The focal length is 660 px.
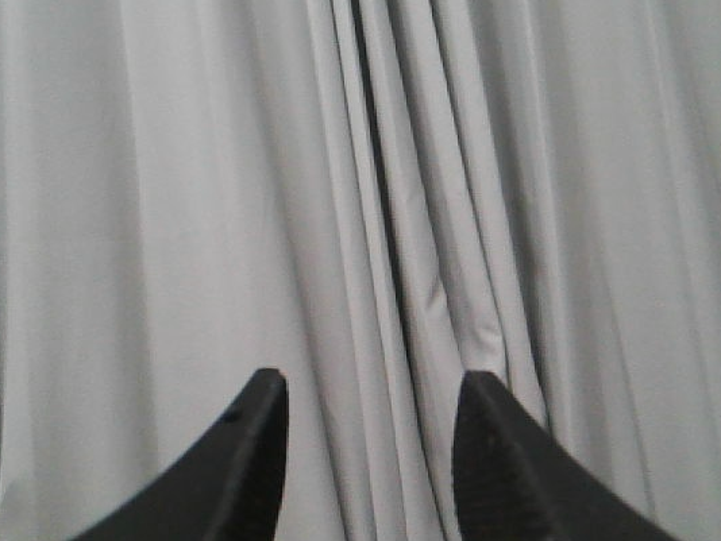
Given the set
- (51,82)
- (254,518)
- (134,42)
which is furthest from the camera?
(134,42)

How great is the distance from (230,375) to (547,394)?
357 millimetres

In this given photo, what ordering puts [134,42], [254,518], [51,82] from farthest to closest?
[134,42] > [51,82] > [254,518]

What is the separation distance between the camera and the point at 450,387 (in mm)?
727

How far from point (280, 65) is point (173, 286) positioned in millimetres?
276

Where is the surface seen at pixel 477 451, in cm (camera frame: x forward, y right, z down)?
(10.2, 1.8, 2.7)

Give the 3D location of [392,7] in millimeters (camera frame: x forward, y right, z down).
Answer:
(758, 37, -306)

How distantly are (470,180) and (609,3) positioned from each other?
27.8cm

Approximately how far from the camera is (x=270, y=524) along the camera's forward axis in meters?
0.106

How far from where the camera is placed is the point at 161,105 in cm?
73.9

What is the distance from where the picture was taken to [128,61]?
74.2cm

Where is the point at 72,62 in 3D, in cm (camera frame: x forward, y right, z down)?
(70.3, -30.4, -22.0)

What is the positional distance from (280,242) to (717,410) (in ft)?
1.780

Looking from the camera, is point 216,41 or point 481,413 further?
point 216,41

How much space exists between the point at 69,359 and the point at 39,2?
0.368 m

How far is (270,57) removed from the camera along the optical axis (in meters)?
0.740

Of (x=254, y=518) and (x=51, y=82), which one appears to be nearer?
(x=254, y=518)

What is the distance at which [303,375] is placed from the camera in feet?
2.408

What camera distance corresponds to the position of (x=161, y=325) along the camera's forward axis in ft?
2.470

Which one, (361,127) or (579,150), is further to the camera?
(579,150)

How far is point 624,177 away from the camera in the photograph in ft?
2.570

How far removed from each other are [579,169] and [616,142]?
0.175ft

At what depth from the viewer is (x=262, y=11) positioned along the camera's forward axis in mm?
739
